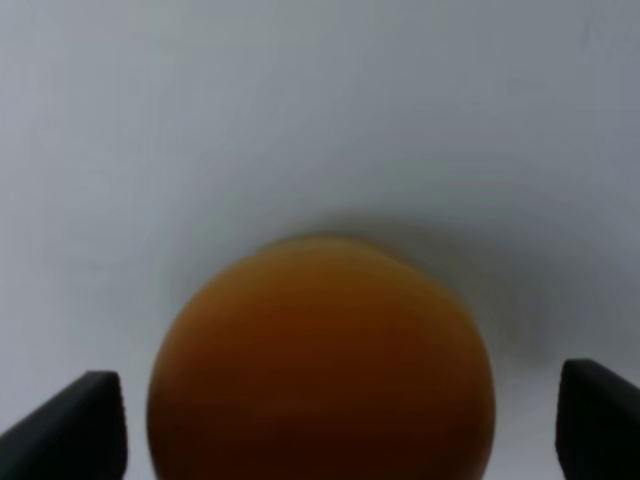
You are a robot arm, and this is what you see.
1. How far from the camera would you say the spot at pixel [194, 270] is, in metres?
0.143 m
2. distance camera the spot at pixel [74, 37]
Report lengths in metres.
0.133 m
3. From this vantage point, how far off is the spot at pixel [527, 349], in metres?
0.145 m
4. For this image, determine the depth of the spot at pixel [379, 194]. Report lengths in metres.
0.138 m
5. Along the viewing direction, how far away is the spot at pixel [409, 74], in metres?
0.132 m
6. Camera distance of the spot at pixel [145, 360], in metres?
0.149 m
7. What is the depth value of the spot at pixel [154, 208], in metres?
0.140 m
